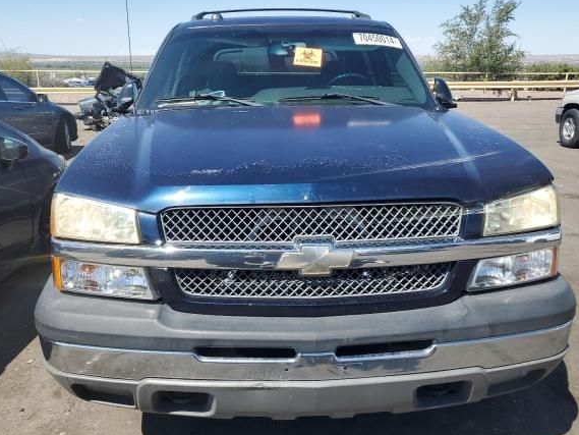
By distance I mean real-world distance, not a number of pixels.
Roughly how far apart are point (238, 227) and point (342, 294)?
462mm

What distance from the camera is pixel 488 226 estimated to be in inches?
84.1

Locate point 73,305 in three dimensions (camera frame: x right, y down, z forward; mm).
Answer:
(-814, 330, 2104)

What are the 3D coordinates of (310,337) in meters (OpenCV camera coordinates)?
(0.08, 0.43, 1.98)

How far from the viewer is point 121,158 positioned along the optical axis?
2.35 meters

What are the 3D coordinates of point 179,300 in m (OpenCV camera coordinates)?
(-0.41, 0.31, 2.09)

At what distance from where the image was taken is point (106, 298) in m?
2.12

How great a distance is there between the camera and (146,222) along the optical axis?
2042 millimetres

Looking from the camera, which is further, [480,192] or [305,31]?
[305,31]

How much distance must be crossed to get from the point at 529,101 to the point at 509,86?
1.33 metres

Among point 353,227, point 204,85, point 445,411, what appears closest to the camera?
point 353,227

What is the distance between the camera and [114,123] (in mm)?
3105

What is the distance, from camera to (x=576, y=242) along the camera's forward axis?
544cm

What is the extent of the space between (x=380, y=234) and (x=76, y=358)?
1.22 metres

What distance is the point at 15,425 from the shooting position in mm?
2739

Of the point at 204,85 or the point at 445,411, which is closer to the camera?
the point at 445,411

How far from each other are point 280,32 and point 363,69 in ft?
2.07

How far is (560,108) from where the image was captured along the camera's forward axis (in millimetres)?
11971

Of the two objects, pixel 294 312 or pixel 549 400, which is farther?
pixel 549 400

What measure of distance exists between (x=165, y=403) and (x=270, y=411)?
0.41 meters

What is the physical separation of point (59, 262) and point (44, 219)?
276 centimetres

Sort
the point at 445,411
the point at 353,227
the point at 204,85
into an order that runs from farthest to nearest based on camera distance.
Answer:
the point at 204,85
the point at 445,411
the point at 353,227

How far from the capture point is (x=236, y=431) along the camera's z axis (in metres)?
2.66
